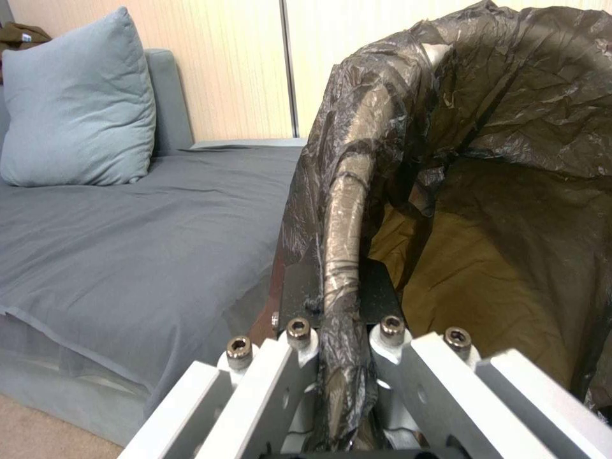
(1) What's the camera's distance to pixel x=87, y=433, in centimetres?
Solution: 64.9 centimetres
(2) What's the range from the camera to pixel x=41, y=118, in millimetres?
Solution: 974 millimetres
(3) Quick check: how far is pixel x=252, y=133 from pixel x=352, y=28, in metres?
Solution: 0.427 metres
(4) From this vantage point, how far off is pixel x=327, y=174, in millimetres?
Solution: 129 millimetres
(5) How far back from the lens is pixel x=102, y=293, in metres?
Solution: 0.485 metres
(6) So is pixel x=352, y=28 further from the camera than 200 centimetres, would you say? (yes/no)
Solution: no
